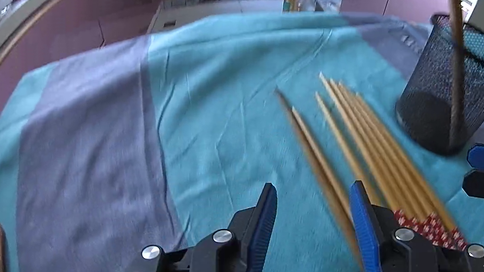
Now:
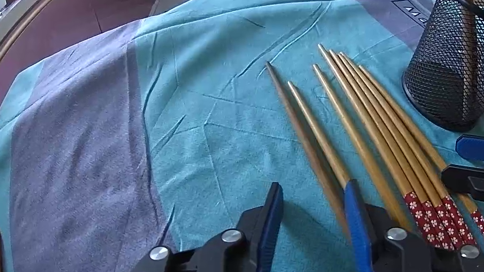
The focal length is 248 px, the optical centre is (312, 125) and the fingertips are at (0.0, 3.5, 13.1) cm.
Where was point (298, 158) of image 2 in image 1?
[302, 177]
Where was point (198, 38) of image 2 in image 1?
[209, 61]
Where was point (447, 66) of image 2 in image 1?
[437, 96]
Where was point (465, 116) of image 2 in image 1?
[452, 142]
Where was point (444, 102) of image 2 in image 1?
[433, 129]
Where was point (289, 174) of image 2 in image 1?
[293, 191]
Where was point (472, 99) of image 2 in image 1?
[458, 127]
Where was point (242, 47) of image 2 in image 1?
[250, 73]
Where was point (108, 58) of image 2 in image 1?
[122, 73]
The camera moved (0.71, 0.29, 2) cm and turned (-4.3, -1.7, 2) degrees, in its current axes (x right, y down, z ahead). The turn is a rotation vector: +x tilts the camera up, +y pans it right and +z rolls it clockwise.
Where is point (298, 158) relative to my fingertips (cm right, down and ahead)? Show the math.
In image 1: (302, 177)
Lens distortion: small
Without the rotation = (302, 177) rotated by (4.3, 1.7, -2) degrees = (311, 158)
Disparity in x = 311 - 298 = 13 px
Pixels from centre = 311 - 312 = -1 px
Depth = (focal length * move right - pixels from centre * move ahead) / disparity = (248 * 0.71 - (-1) * 2) / 13 = (176.08 - (-2)) / 13 = 178.08 / 13 = 13.7 cm
Right of the camera = (x - centre x) * depth / focal length = (298 - 312) * 13.7 / 248 = -0.8 cm
Down from the camera = (y - centre y) * depth / focal length = (158 - 125) * 13.7 / 248 = 1.8 cm
From the fingertips = (right, down, depth) - fingertips = (-0.8, 1.8, 13.7) - (0.0, 3.5, 13.1) = (-0.8, -1.7, 0.6) cm
Between the fingers? maybe
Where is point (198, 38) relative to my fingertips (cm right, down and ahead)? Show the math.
In image 1: (209, 61)
Lens distortion: too large to triangulate
Estimated depth ≈ 19.2 cm
Right of the camera ≈ -10.1 cm
Down from the camera ≈ -7.7 cm
From the fingertips = (right, down, depth) - fingertips = (-10.1, -7.7, 19.2) - (0.0, 3.5, 13.1) = (-10.1, -11.2, 6.1) cm
Between the fingers? no
